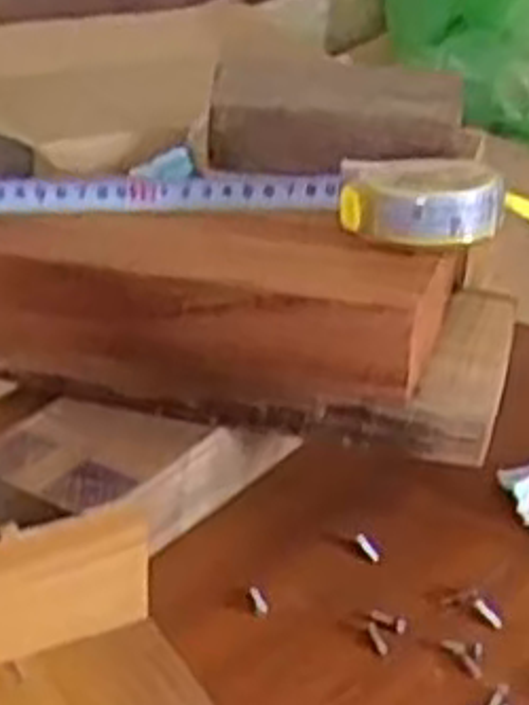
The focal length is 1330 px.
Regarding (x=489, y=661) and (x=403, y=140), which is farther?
(x=403, y=140)

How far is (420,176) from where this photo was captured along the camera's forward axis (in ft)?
1.96

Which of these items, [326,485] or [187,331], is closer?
[187,331]

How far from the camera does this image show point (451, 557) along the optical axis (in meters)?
0.62

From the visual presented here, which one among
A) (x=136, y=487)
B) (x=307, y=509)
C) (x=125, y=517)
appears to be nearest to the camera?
(x=125, y=517)

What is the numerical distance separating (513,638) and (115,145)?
0.79 metres

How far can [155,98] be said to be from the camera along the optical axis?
4.634 feet

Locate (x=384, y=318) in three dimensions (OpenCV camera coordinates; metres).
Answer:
(0.049, -0.014, 0.560)

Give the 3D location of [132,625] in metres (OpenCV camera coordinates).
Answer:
(-0.055, 0.114, 0.547)

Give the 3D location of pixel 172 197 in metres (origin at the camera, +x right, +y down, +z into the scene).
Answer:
(-0.044, -0.073, 0.635)

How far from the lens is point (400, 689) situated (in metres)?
0.53

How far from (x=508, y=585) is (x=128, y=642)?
0.572 ft

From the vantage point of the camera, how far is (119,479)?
1.966ft

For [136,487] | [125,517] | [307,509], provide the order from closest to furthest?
[125,517], [136,487], [307,509]

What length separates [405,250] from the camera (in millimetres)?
591

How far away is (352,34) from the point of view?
63.17 inches

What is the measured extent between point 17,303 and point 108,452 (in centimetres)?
8.5

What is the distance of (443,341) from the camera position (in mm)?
621

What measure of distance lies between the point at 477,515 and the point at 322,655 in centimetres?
13.8

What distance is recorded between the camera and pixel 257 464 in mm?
661

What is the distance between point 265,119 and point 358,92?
0.06 metres

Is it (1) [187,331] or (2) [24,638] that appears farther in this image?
(1) [187,331]

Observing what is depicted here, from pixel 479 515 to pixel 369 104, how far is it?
218 mm
